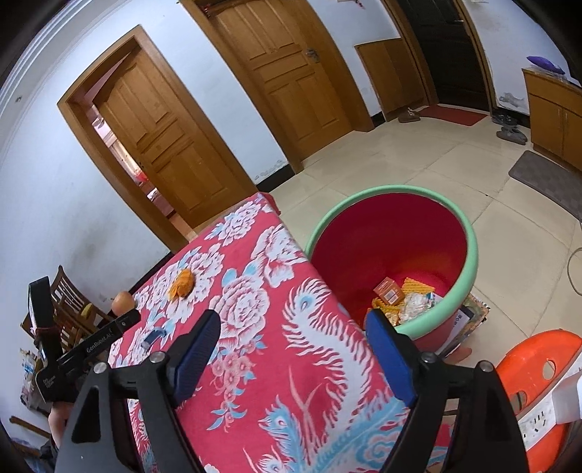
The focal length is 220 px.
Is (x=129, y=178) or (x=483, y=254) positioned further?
(x=129, y=178)

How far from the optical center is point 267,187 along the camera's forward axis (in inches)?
74.62

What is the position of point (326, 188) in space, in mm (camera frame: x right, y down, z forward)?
(242, -449, 1506)

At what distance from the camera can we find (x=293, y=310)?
23.7cm

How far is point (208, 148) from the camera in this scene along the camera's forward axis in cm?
172.7

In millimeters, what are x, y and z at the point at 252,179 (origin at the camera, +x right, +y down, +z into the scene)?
(-339, -625, 1826)

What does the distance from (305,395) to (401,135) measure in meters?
2.019

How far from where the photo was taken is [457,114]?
1.415 meters

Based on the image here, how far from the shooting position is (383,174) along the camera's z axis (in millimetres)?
1305

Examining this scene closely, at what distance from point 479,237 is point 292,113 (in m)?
1.850

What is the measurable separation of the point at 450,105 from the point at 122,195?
11.249 ft

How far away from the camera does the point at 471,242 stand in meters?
0.182

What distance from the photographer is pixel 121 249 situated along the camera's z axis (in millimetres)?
1656

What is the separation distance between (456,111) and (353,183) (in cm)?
160.3

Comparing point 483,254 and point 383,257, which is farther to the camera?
point 483,254

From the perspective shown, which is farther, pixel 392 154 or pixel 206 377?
pixel 392 154

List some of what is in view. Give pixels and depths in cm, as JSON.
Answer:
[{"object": "red bin", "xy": [469, 239], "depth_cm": 18.5}]

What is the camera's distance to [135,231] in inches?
64.62
